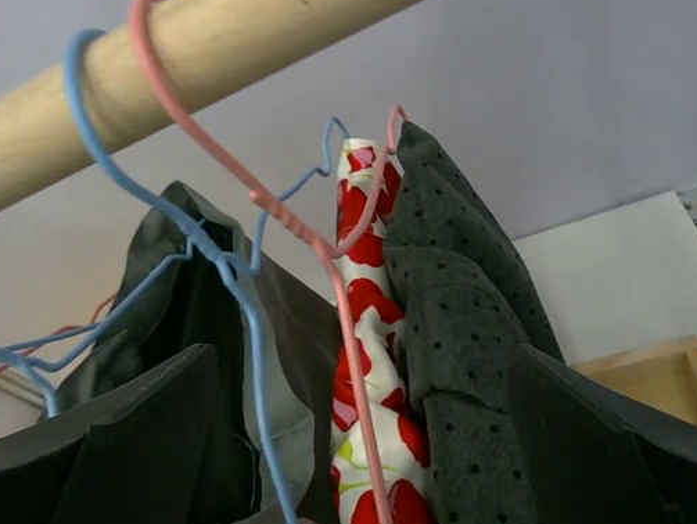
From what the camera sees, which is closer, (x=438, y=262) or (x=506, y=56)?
(x=438, y=262)

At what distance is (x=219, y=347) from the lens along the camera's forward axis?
0.332 m

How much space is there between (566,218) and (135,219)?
582 millimetres

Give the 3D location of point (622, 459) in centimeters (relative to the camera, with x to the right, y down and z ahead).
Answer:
(4.2, 3.0, 8.0)

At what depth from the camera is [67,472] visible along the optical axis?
7.5cm

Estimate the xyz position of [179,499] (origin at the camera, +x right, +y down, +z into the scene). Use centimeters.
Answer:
(-3.8, 5.3, 11.9)

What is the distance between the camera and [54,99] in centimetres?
15.2

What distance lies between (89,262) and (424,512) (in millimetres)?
676

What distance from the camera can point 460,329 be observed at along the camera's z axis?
0.279 metres

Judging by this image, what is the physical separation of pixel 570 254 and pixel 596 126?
0.170 meters

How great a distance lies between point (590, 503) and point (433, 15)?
52.6cm

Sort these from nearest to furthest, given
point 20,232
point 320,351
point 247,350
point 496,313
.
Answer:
point 496,313, point 247,350, point 320,351, point 20,232

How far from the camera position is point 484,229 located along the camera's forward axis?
0.348m

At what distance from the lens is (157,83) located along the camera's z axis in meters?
0.144

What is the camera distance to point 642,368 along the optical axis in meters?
0.547

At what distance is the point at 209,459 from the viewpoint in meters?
0.291

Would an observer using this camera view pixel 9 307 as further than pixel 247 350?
Yes
